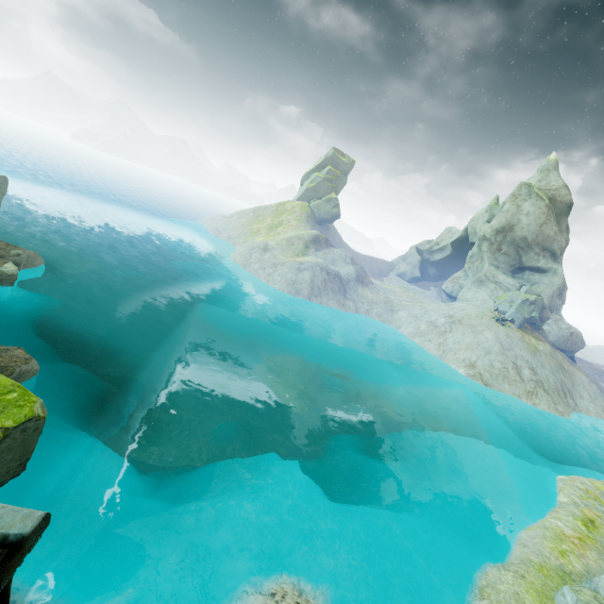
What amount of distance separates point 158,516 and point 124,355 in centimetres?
2127

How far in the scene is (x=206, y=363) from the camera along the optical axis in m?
31.0

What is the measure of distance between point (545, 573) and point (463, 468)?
7.34m

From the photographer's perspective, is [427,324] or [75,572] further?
[427,324]

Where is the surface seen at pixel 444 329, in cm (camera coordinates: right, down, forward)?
(1886, 367, 3984)

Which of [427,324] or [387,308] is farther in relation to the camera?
[387,308]

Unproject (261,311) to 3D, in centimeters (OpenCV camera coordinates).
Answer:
(-482, 119, 3631)

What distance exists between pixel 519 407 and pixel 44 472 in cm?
3977

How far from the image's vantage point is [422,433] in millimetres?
24438

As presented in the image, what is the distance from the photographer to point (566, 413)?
112 ft

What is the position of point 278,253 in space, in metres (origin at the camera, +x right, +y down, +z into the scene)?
(-3.50, -7.35, 45.69)

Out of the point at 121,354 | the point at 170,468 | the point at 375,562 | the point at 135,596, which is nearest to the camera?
the point at 135,596

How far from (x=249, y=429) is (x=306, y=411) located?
7674mm

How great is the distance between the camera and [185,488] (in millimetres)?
13562

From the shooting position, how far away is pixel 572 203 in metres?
47.9

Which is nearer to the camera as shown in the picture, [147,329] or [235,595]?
[235,595]

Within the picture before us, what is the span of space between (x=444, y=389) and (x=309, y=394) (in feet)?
50.6

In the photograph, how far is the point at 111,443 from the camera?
1717 cm

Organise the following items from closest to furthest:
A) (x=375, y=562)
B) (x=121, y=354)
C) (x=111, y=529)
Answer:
(x=111, y=529) < (x=375, y=562) < (x=121, y=354)

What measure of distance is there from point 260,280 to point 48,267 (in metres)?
29.6

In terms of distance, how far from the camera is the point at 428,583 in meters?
11.1

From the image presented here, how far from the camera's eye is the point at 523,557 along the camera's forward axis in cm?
1297

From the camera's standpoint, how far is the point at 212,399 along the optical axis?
83.0 feet
